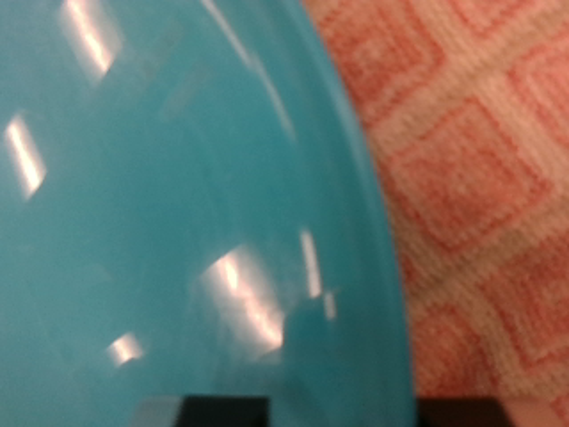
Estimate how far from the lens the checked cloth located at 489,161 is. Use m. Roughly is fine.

0.07 m.

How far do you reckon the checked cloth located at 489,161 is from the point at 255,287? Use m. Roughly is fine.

0.04 m.

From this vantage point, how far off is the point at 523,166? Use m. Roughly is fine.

0.07 m.

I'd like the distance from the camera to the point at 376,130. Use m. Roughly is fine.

0.08 m.

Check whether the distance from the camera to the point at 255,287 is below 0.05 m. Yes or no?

No.

